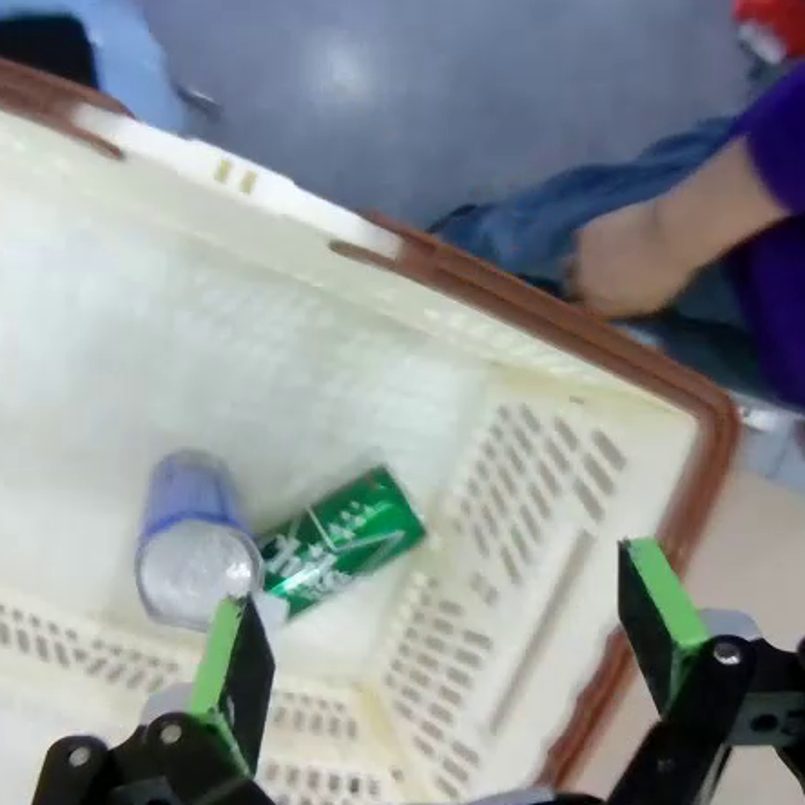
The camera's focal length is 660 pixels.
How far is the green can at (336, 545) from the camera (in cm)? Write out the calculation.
True size ~ 4.8 cm
Opposite edges: (312, 505), (356, 578)
Size in pixels = sqrt((356 - 312)**2 + (578 - 505)**2) = 85 px
Depth = focal length * true size / size in pixels = 660 * 4.8 / 85 = 37.3 cm
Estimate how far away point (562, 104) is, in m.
1.240
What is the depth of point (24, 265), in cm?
31.9
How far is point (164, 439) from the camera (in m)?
0.356
